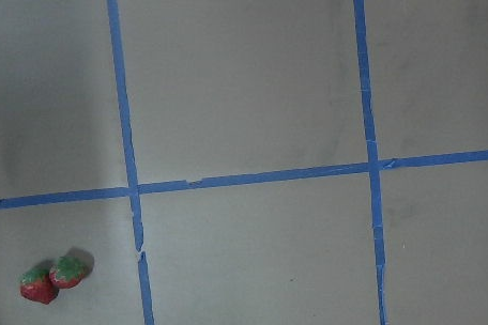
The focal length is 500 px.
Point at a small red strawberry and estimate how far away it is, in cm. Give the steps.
Pixel: (36, 289)
Edge pixels: (29, 271), (46, 304)
Size in the image = √((46 - 29)² + (304 - 271)²) = 37 px
Actual size ≈ 3.6 cm
Depth = focal length × actual size / size in the image = 500 × 3.6 / 37 = 48.6 cm
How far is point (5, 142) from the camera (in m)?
0.498
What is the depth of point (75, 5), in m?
0.487
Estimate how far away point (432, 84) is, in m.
0.493
